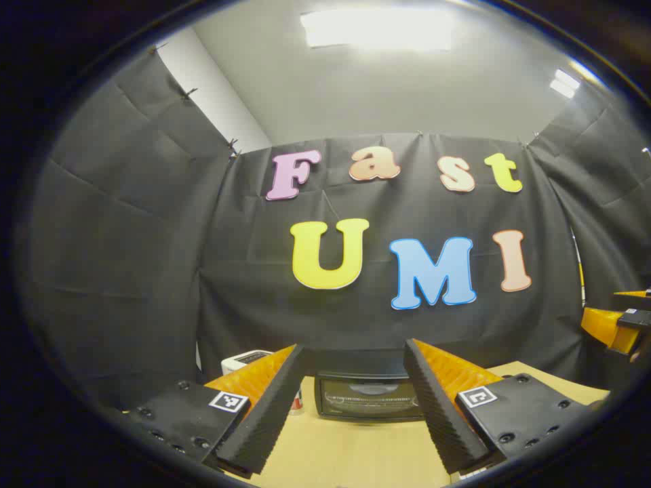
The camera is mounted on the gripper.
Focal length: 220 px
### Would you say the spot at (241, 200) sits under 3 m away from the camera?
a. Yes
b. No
a

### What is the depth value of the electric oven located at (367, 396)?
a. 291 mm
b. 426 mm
b

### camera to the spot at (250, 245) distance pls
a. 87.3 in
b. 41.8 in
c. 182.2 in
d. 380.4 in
b

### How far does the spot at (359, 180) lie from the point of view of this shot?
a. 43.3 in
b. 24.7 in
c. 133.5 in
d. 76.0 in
a

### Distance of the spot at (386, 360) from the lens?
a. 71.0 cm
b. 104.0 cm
a

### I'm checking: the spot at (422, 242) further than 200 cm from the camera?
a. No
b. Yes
a

